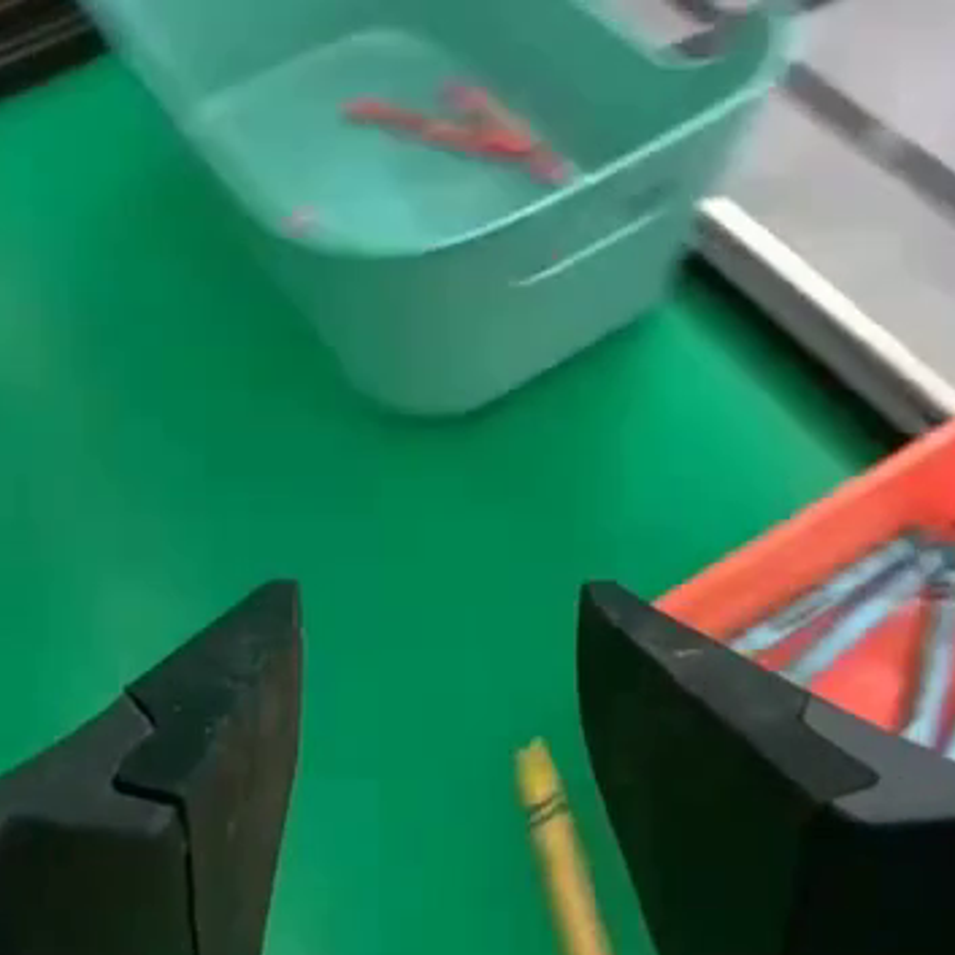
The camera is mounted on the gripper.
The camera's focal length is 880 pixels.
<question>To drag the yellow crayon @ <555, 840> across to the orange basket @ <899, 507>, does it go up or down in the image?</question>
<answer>up</answer>
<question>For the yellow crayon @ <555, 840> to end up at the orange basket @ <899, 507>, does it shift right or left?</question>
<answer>right</answer>
